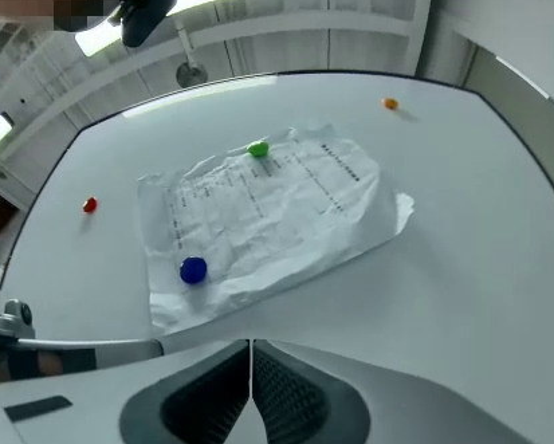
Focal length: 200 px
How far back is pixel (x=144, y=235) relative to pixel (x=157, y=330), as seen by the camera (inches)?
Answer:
2.3
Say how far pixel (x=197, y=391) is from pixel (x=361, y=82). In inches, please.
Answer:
21.5
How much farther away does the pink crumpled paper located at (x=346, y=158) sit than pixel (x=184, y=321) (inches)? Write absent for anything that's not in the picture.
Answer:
absent
